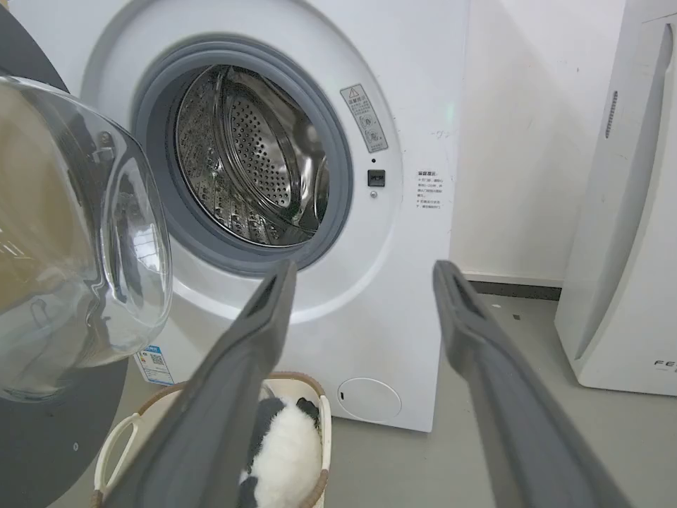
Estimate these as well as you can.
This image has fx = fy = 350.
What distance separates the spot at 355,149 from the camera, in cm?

43.0 centimeters.

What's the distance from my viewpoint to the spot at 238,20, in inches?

15.7 inches.

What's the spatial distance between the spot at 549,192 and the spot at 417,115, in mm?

622 millimeters.

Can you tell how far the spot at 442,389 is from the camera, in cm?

71.5 centimeters.

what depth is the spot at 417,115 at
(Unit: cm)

37.5 centimeters.

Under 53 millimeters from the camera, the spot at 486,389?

No.

